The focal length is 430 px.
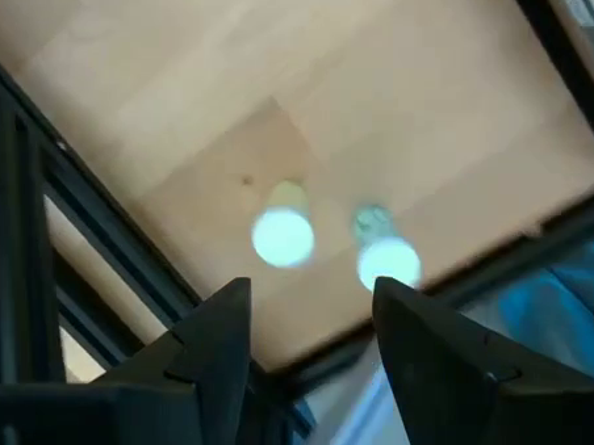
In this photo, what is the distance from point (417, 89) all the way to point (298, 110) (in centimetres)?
6.2

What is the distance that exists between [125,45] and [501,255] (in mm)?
241

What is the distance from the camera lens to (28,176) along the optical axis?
0.192 metres

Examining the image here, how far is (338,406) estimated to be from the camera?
9.40 inches

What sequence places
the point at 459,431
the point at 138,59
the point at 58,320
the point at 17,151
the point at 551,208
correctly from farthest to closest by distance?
the point at 551,208 > the point at 138,59 > the point at 17,151 > the point at 58,320 > the point at 459,431

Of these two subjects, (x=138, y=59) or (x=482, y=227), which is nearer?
(x=138, y=59)

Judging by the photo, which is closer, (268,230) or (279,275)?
(268,230)

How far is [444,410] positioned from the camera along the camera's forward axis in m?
0.068

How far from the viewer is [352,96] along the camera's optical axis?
22.5 cm

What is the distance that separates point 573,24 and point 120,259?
0.244 metres

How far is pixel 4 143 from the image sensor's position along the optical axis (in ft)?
0.626

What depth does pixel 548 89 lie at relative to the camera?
8.79 inches

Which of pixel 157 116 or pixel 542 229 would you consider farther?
pixel 542 229

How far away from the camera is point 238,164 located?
0.782 feet

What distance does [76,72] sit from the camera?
0.223m

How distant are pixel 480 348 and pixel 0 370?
0.505 feet

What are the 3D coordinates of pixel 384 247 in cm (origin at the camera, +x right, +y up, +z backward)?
(3.7, -1.1, -18.7)

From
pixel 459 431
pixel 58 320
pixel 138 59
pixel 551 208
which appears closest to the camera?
pixel 459 431

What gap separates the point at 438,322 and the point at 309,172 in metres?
0.168

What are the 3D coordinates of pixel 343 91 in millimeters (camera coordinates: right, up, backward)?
(24, 69, -225)

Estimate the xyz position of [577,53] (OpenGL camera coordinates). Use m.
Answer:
(0.134, 0.081, -0.210)

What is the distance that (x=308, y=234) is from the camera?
184 mm

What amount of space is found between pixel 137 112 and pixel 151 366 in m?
0.200
